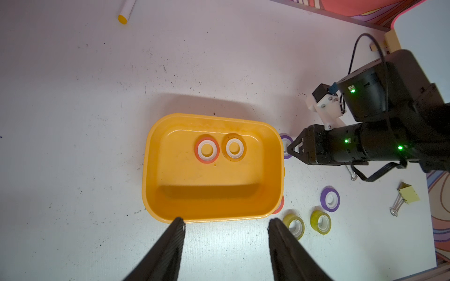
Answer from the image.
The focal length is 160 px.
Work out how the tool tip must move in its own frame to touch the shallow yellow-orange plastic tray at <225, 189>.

right by 0.1 cm, then down by 15.4 cm, then forward by 18.9 cm

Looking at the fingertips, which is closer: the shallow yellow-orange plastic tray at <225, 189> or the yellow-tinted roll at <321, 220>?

the shallow yellow-orange plastic tray

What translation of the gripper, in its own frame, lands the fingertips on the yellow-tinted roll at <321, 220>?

right by 22.7 cm, then down by 24.3 cm, then forward by 18.7 cm

